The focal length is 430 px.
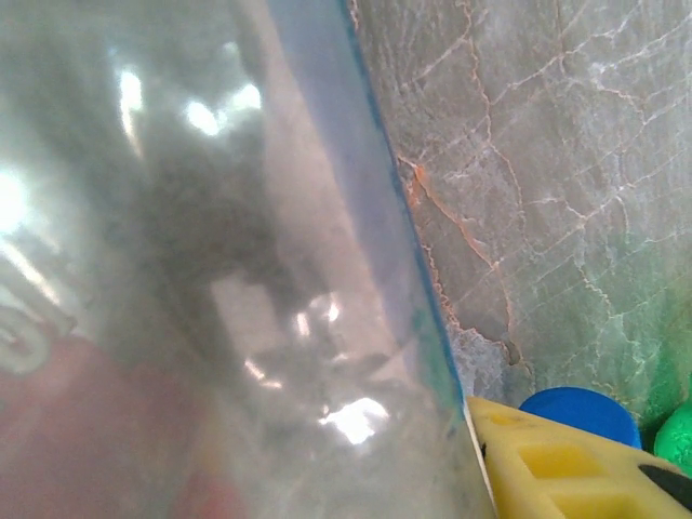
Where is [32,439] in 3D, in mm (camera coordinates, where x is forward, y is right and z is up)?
(87, -63, -37)

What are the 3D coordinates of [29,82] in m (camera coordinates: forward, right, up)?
(0.067, -0.050, 0.028)

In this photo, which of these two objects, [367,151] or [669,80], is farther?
[669,80]

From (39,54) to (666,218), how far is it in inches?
6.50

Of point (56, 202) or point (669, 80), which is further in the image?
point (669, 80)

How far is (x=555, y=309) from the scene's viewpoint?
0.130 meters

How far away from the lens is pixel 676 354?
0.523ft

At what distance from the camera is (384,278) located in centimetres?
10.1

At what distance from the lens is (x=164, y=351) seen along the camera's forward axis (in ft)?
0.290

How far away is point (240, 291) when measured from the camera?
0.090 m

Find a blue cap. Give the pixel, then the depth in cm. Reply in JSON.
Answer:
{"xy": [579, 409], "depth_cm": 11.5}

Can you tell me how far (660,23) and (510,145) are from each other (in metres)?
0.050

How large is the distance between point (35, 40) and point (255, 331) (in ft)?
0.211

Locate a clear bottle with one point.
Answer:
(217,271)

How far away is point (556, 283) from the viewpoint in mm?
126

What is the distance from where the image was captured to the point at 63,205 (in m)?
0.074

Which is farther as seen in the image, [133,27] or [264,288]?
[264,288]

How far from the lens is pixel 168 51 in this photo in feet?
0.236

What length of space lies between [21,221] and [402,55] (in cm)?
7.9
